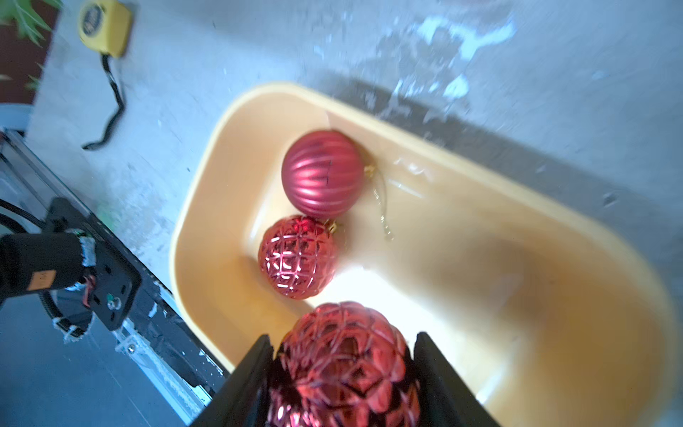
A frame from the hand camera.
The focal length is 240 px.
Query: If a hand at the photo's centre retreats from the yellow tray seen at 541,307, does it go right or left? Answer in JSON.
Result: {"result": "left"}
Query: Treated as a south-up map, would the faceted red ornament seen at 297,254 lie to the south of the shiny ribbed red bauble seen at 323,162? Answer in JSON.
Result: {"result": "no"}
